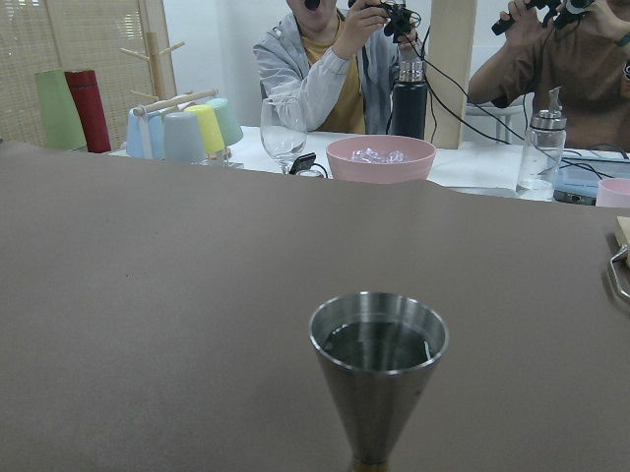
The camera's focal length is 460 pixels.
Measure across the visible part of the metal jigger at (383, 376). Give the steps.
Real size ≈ 3.7 cm
Opposite edges: (332, 393), (438, 359)
Size in the image = √((438 − 332)² + (393 − 359)²) = 111 px
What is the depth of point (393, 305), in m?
0.18
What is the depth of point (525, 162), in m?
0.75
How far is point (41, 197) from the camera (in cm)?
61.3
